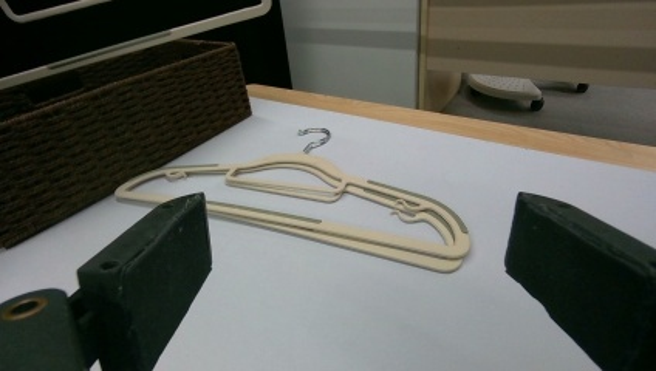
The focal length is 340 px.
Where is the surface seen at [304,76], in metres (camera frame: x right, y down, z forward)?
(-0.123, -0.571, 1.764)

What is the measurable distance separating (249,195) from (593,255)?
359 millimetres

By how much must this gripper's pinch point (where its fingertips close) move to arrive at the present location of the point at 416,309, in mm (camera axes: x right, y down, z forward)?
(58, 87, 138)

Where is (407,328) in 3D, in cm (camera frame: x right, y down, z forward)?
(5.7, 10.3, 24.0)

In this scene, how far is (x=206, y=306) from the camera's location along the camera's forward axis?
0.275 meters

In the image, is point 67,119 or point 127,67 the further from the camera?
point 127,67

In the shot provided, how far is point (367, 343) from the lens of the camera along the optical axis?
9.21 inches

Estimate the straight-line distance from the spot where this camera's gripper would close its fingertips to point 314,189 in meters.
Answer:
0.276

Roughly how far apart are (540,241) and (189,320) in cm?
26.3

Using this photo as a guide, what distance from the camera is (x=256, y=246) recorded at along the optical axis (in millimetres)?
324

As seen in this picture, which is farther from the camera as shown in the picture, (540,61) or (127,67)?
(540,61)

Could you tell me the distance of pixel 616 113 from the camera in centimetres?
161.0

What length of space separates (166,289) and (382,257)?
0.240 m

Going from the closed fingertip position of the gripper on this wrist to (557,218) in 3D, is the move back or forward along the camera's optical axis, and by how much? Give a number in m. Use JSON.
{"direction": "back", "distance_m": 0.037}

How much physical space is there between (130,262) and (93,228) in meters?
0.393

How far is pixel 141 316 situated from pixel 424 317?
8.71 inches

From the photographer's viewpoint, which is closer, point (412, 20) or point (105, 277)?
point (105, 277)

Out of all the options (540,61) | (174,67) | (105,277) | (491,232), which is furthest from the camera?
(540,61)

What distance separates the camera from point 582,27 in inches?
44.36

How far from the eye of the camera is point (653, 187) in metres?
0.322

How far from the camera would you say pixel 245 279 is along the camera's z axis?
0.966ft

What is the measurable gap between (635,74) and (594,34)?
0.187 metres

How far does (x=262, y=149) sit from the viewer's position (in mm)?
481

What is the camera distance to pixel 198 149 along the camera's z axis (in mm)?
505

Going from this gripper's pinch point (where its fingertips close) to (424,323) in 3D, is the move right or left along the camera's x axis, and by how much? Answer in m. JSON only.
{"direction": "right", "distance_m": 0.061}

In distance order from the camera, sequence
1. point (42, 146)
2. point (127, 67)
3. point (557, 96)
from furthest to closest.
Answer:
point (557, 96)
point (127, 67)
point (42, 146)

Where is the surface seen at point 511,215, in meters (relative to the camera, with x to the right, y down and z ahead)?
(0.174, 0.029, 0.316)
